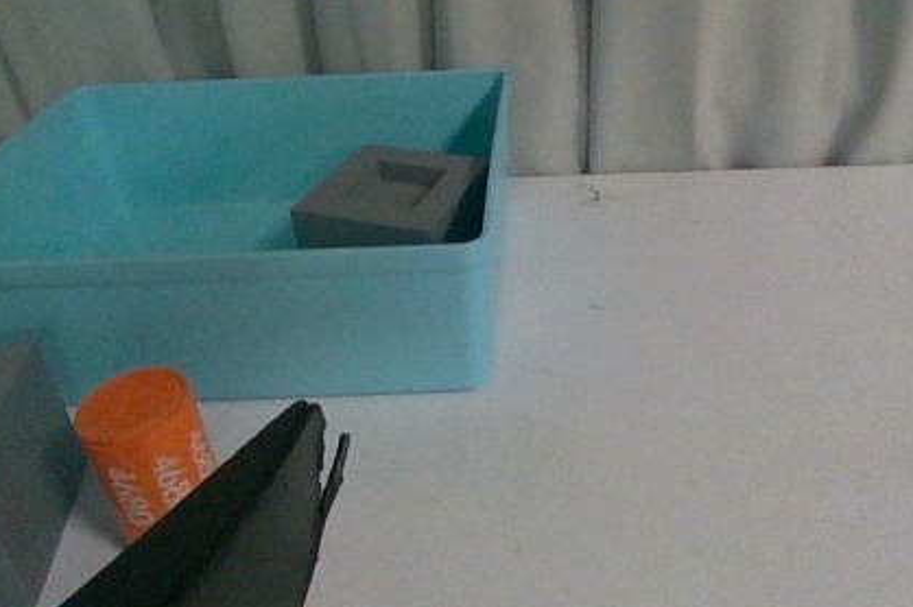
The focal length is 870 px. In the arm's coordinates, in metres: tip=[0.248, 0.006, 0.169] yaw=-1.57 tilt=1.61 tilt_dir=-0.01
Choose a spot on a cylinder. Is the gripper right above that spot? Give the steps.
Cylinder: pixel (147, 444)
Going straight down, the gripper lands: below the image
Error right in the image: about -0.187 m
Error up in the image: about 0.191 m
Image right, in the arm's axes = (cos(yaw), sin(yaw)) = (cos(-1.57), sin(-1.57)) = (0.001, -1.000)
Image up, in the arm's axes = (-sin(yaw), cos(yaw)) = (1.000, 0.001)
Move = error right * image right + error up * image up = -0.187 * (0.001, -1.000) + 0.191 * (1.000, 0.001) = (0.191, 0.187) m
Target = tip + move = (0.248, 0.006) + (0.191, 0.187) = (0.439, 0.193) m
Distance to move = sqrt(0.191^2 + 0.187^2) = 0.267 m
Lined up (within 0.02 m)? 0.267 >= 0.02, so no
